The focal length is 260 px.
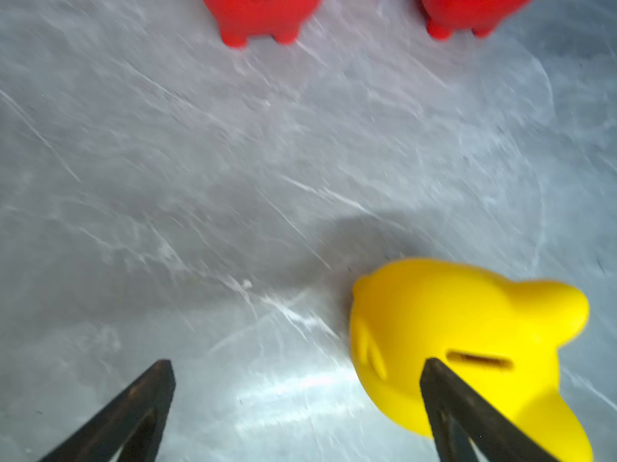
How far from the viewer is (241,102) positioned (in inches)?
9.11

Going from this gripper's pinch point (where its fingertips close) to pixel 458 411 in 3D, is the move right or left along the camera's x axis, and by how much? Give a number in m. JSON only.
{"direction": "right", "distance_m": 0.048}

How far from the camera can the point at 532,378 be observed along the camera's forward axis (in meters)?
0.127

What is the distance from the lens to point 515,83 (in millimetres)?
277

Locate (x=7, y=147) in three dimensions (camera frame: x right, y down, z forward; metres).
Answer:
(-0.243, -0.063, 0.199)

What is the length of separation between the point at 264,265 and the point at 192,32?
212 millimetres

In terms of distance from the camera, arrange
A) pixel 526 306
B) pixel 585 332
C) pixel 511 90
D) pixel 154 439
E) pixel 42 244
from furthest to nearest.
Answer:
pixel 511 90, pixel 585 332, pixel 42 244, pixel 526 306, pixel 154 439

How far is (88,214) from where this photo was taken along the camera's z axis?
20.1cm

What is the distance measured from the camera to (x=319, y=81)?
24.6 cm

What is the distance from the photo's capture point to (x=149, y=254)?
203 millimetres

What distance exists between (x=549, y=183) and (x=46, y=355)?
460 millimetres

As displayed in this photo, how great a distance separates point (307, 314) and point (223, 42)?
0.798 feet

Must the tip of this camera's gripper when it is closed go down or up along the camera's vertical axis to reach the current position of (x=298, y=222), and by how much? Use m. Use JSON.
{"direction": "up", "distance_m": 0.056}

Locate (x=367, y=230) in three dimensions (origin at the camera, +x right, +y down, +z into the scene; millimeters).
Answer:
(52, -1, 232)

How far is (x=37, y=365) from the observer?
0.599 feet

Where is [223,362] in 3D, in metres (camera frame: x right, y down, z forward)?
(-0.067, 0.096, 0.201)

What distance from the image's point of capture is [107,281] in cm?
19.7

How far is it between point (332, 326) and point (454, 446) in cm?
13.7

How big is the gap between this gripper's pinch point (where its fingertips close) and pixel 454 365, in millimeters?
81

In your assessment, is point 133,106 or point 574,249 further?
point 574,249

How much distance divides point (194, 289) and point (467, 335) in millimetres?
185

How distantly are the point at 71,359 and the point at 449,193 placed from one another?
337 millimetres

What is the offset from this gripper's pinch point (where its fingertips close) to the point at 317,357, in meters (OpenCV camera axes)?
(0.010, 0.047, 0.116)

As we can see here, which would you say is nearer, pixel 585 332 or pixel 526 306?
pixel 526 306

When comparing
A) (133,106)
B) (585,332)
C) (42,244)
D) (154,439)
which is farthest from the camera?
(585,332)

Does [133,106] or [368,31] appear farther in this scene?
[368,31]

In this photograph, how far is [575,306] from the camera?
5.19 inches
